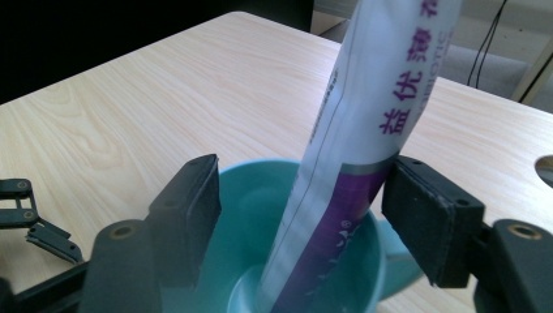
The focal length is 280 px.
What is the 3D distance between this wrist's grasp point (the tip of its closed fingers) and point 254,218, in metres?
0.061

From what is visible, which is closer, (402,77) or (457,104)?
(402,77)

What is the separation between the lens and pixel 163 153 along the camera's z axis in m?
0.295

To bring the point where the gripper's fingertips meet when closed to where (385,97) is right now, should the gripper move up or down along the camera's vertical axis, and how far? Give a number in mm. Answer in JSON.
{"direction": "up", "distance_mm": 21}

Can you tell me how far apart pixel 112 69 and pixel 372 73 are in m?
0.475

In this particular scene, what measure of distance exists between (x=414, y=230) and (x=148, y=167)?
0.261 metres

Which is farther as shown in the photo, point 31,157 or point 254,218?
point 31,157

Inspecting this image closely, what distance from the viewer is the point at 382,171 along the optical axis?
0.080 metres

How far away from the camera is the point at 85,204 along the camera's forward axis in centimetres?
25.6

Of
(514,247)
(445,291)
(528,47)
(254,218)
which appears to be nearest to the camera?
(514,247)

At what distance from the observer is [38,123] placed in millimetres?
352

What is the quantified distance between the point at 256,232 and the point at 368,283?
8.0 cm

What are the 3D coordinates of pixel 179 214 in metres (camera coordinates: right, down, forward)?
(-0.023, 0.014, 0.068)

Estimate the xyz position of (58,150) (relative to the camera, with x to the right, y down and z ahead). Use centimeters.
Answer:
(-24.2, -0.6, 31.2)

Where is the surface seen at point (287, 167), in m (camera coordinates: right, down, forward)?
(0.006, 0.006, 0.140)

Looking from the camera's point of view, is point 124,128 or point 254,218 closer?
point 254,218

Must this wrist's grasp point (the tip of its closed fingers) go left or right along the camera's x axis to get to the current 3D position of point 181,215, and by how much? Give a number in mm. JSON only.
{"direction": "left", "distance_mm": 32}

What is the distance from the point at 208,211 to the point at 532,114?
36.4 centimetres

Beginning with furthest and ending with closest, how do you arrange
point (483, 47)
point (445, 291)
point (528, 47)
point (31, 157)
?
point (483, 47) → point (528, 47) → point (31, 157) → point (445, 291)

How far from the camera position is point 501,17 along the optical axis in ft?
3.775

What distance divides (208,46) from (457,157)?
39.7 cm

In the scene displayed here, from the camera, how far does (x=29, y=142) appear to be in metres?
0.326

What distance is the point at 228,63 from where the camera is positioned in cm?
42.4

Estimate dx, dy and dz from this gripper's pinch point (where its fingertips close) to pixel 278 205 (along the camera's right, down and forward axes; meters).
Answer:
(-0.007, 0.021, 0.045)

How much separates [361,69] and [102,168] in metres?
0.296

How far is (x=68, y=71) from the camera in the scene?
720 millimetres

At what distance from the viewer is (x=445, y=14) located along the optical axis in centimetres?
6.3
